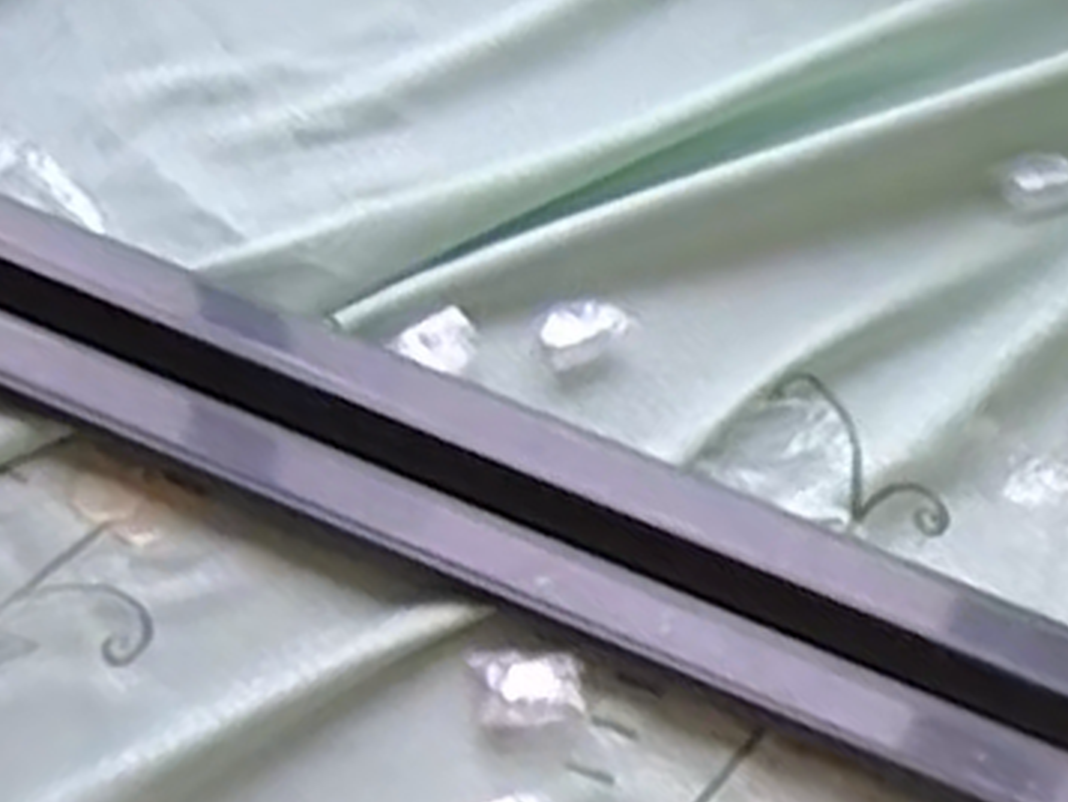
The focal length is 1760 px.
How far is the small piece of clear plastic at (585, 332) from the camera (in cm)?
76.2
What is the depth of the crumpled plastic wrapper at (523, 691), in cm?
66.6
